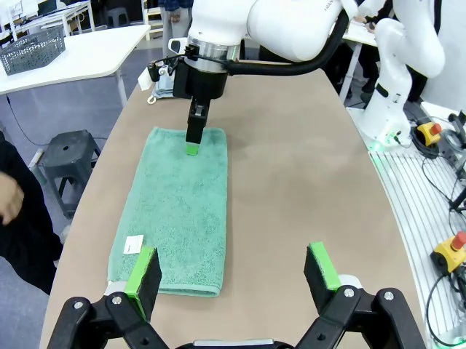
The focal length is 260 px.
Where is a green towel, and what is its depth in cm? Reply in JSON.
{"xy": [175, 206], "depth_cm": 43.8}
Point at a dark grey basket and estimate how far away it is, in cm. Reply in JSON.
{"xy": [34, 50], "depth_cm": 84.1}
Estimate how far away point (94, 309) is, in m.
0.087
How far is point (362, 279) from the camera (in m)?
0.363
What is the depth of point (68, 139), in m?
1.244
